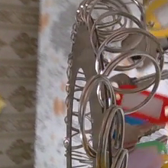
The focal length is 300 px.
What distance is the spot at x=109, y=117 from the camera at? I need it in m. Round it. about 0.09m
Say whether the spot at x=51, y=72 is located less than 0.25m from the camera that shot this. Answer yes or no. no
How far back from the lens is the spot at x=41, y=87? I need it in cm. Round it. about 70cm
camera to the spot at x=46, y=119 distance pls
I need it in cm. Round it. about 66cm
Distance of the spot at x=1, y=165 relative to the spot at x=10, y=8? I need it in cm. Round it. about 41cm
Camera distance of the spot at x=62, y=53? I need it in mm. about 573mm
